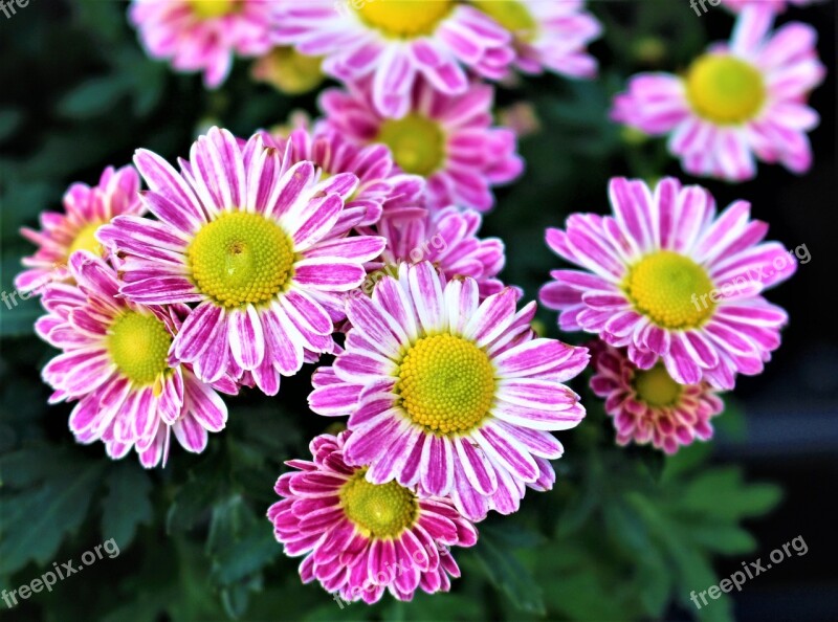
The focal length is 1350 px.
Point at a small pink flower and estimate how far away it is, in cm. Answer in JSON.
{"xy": [673, 281], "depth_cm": 24.2}
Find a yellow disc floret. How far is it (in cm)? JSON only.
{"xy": [241, 259], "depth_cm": 22.2}
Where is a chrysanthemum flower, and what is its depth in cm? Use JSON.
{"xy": [241, 256], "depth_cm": 22.2}
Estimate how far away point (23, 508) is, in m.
0.259
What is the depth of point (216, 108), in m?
0.337
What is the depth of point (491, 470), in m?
0.218
